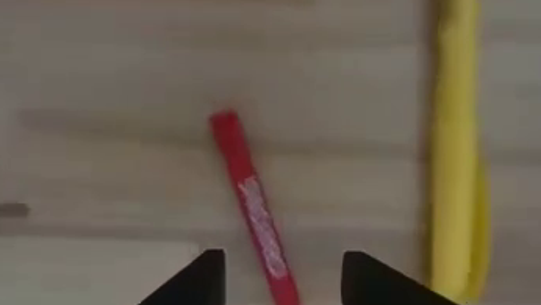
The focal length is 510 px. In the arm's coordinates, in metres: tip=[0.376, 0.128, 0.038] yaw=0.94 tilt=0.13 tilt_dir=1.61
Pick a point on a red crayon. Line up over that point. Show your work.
Red crayon: at (260, 230)
Spot straight below the gripper: (262, 211)
Gap right in the picture ≈ 0.000 m
Gap up in the picture ≈ -0.006 m
Picture right, in the arm's axes = (cos(yaw), sin(yaw)) = (cos(0.94), sin(0.94)) = (0.590, 0.808)
Picture up, in the arm's axes = (-sin(yaw), cos(yaw)) = (-0.808, 0.590)
Move = gap right * picture right + gap up * picture up = 0.000 * (0.590, 0.808) + (-0.006) * (-0.808, 0.590) = (0.005, -0.004) m
Target = tip + move = (0.376, 0.128) + (0.005, -0.004) = (0.381, 0.124) m
Distance to move = sqrt(0.005^2 + (-0.004)^2) = 0.006 m
Already lined up (within 0.02 m)? 0.006 < 0.02, so yes
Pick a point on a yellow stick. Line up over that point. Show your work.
Yellow stick: at (455, 107)
Spot straight below the gripper: (262, 211)
Gap right in the picture ≈ 0.054 m
Gap up in the picture ≈ 0.032 m
Picture right, in the arm's axes = (cos(yaw), sin(yaw)) = (cos(0.94), sin(0.94)) = (0.590, 0.808)
Picture up, in the arm's axes = (-sin(yaw), cos(yaw)) = (-0.808, 0.590)
Move = gap right * picture right + gap up * picture up = 0.054 * (0.590, 0.808) + 0.032 * (-0.808, 0.590) = (0.006, 0.063) m
Target = tip + move = (0.376, 0.128) + (0.006, 0.063) = (0.382, 0.191) m
Distance to move = sqrt(0.006^2 + 0.063^2) = 0.063 m
Already lined up (within 0.02 m)? 0.063 >= 0.02, so no
